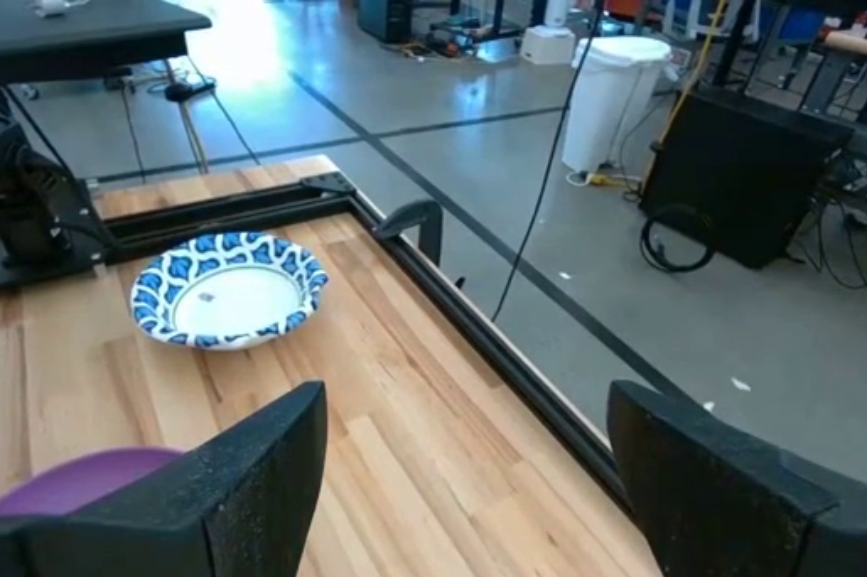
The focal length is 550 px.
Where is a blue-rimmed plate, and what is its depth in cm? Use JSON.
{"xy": [226, 292], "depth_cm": 59.0}
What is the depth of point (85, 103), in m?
3.024
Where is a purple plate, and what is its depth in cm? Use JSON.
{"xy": [86, 478], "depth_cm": 39.5}
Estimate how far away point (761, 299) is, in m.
2.098
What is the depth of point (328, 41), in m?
4.295
